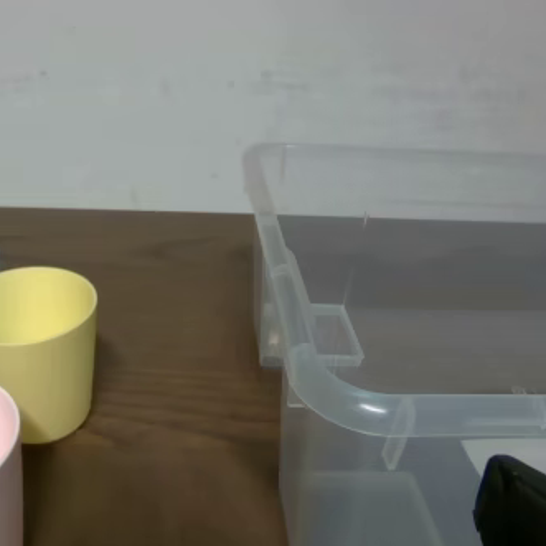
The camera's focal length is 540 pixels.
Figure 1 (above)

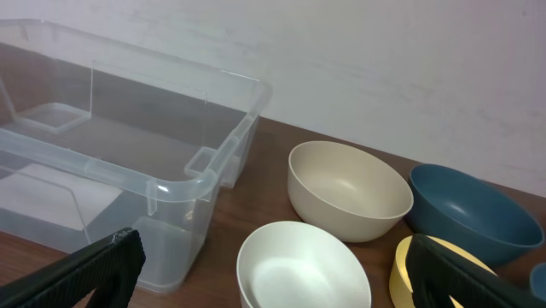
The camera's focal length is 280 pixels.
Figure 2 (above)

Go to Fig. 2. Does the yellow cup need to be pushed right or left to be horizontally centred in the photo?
left
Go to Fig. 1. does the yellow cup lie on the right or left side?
left
